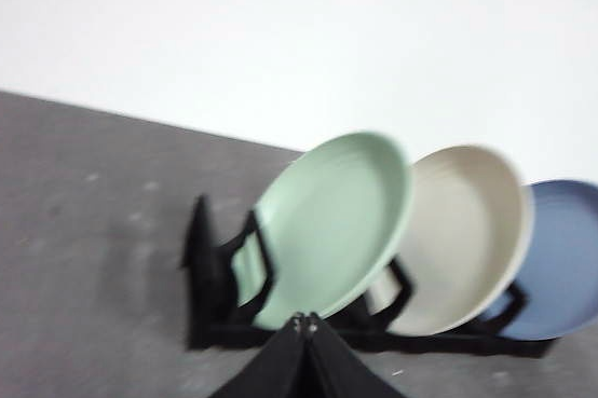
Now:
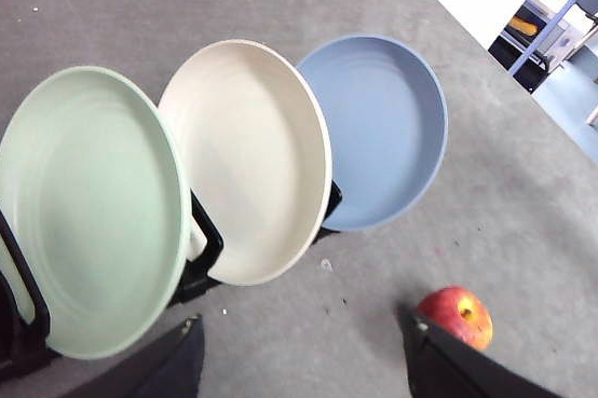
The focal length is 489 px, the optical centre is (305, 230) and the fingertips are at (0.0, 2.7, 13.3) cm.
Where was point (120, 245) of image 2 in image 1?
[336, 256]
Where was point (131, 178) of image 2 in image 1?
[360, 210]
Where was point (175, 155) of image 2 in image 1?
[406, 192]
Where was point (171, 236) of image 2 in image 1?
[378, 248]
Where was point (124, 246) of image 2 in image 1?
[340, 257]
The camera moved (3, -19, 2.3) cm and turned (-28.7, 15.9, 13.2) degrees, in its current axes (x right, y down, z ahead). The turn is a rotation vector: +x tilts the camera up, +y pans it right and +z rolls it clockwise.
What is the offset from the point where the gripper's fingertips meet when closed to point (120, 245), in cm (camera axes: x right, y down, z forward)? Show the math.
Match in image 1: (336, 256)
Lens distortion: small
Without the rotation = (336, 256) rotated by (28.7, -15.9, -13.2) degrees = (167, 2)
Parallax in y = 2 - 245 = -243 px
Pixels from centre = 2 - 230 = -228 px
Depth = (focal length * move down - pixels from centre * move ahead) / parallax = (489 * (-19) - (-228) * 2.3) / (-243) = (-9291 - (-524.4)) / (-243) = -8766.6 / (-243) = 36.1 cm
Right of the camera = (x - centre x) * depth / focal length = (120 - 305) * 36.1 / 489 = -13.7 cm
Down from the camera = (y - centre y) * depth / focal length = (245 - 230) * 36.1 / 489 = 1.1 cm
Offset = (right, down, depth) - fingertips = (-13.7, 1.1, 36.1) - (0.0, 2.7, 13.3) = (-13.7, -1.6, 22.8) cm
Between the fingers? no
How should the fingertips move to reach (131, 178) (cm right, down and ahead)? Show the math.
Match in image 1: (360, 210)
Lens distortion: small
Without the rotation = (360, 210) rotated by (28.7, -15.9, -13.2) degrees = (179, -63)
Parallax in y = -63 - 178 = -241 px
Pixels from centre = -63 - 230 = -293 px
Depth = (focal length * move down - pixels from centre * move ahead) / parallax = (489 * (-19) - (-293) * 2.3) / (-241) = (-9291 - (-673.9)) / (-241) = -8617.1 / (-241) = 35.8 cm
Right of the camera = (x - centre x) * depth / focal length = (131 - 305) * 35.8 / 489 = -12.7 cm
Down from the camera = (y - centre y) * depth / focal length = (178 - 230) * 35.8 / 489 = -3.8 cm
Offset = (right, down, depth) - fingertips = (-12.7, -3.8, 35.8) - (0.0, 2.7, 13.3) = (-12.7, -6.5, 22.5) cm
Between the fingers? no
